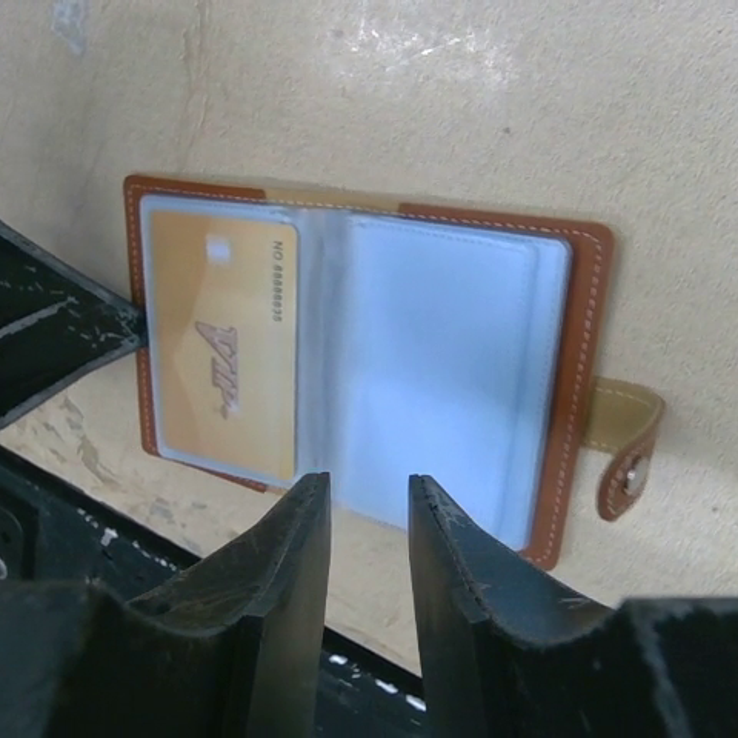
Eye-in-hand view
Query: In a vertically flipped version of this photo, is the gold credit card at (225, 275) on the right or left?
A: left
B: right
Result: A
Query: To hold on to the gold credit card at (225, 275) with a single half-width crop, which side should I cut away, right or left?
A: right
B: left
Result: A
